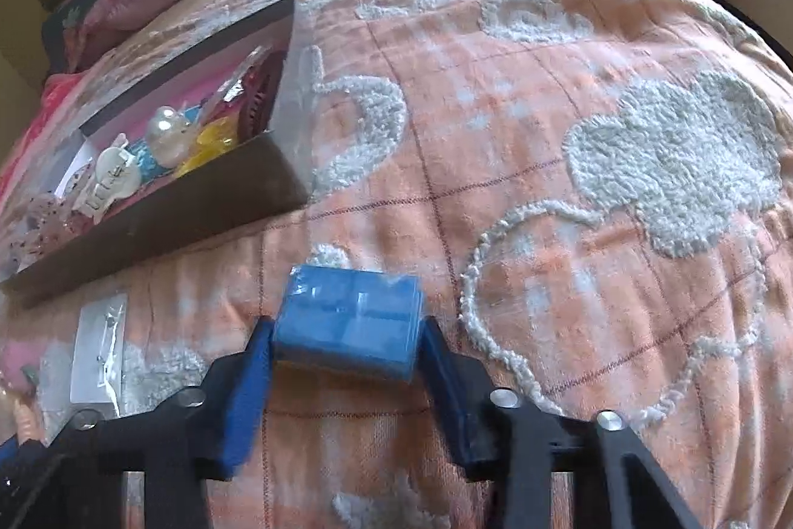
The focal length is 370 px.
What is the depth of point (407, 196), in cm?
14.7
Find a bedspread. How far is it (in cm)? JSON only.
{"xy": [600, 177], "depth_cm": 12.0}
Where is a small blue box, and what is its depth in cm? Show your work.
Position in the image: (341, 319)
Edge pixels: (280, 308), (418, 330)
Apparent span = sqrt((418 - 280)**2 + (330 - 308)**2) = 140 px
Actual span ~ 4.3 cm
Distance = focal length * actual span / apparent span = 370 * 4.3 / 140 = 11.4 cm
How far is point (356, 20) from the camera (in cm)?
26.9
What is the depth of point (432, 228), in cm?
13.6
